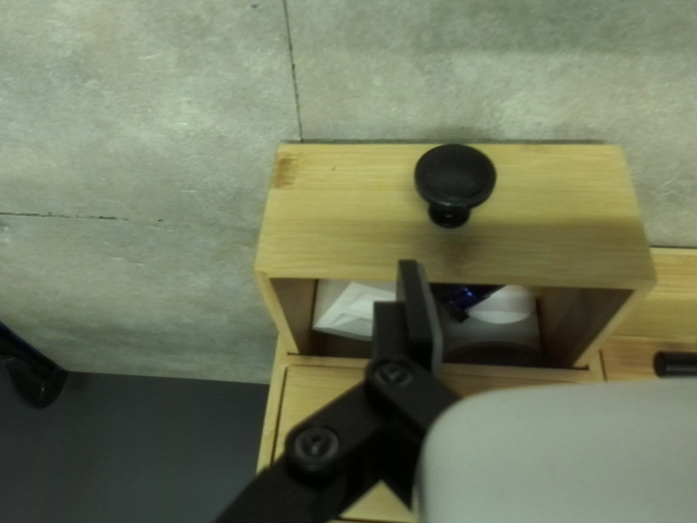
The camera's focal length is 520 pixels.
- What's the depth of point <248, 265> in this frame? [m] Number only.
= 0.359
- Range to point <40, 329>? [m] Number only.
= 0.491
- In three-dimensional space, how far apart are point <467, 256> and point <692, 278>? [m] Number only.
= 0.157
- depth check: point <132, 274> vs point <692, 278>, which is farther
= point <132, 274>
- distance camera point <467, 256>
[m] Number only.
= 0.204
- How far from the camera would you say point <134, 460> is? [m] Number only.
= 0.570
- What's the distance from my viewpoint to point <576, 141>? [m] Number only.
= 0.239
